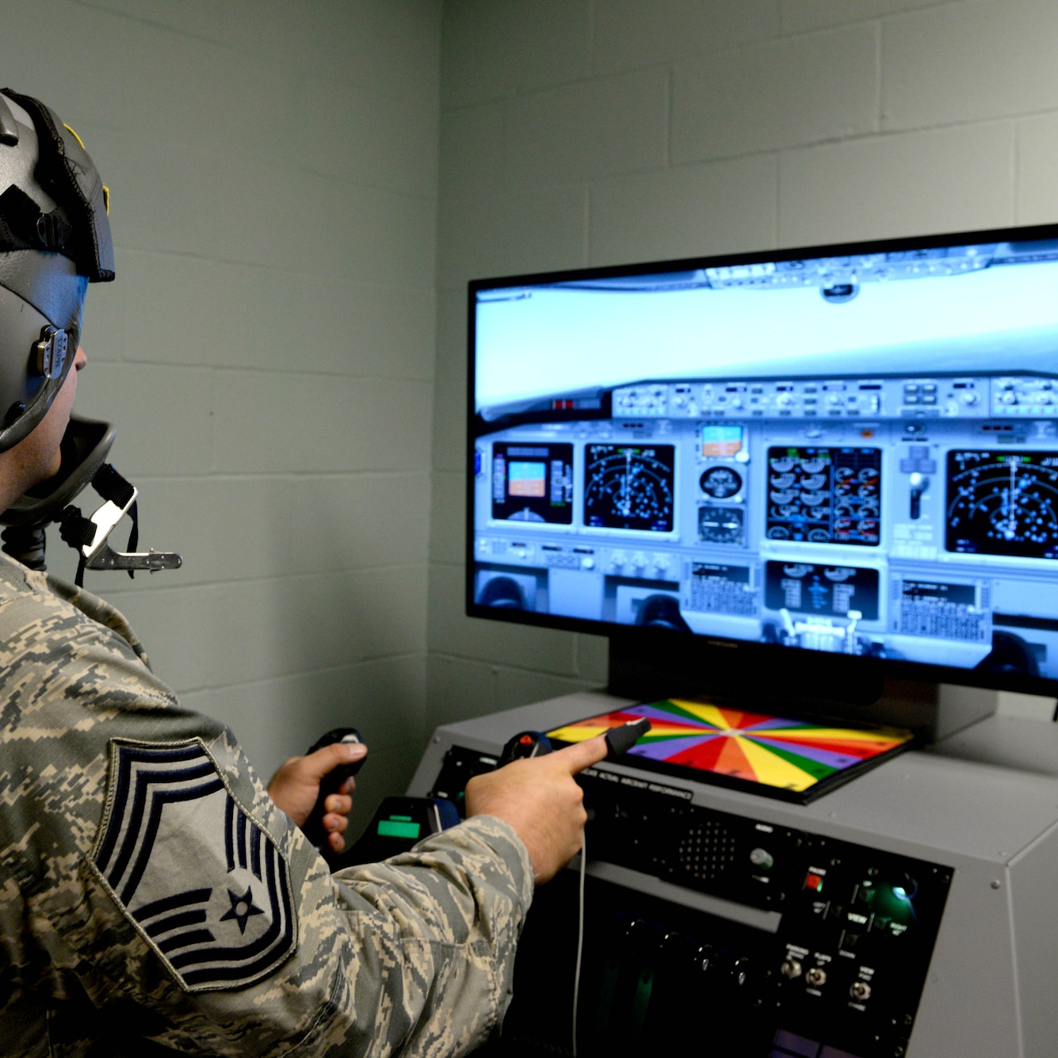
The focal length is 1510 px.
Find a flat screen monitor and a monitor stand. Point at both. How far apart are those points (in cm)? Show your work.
Flat screen monitor: pixel (804, 455), depth ≈ 154.6 cm
Monitor stand: pixel (792, 689), depth ≈ 163.1 cm
Offset across the image ≈ 24.9 cm
Depth offset = 163.1 - 154.6 = 8.5 cm
Total distance = √(offset across the image² + depth offset²) = √(24.9² + 8.5²) = 26.3 cm
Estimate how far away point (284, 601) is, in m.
2.188
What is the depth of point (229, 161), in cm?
207.3
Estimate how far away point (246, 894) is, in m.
0.979
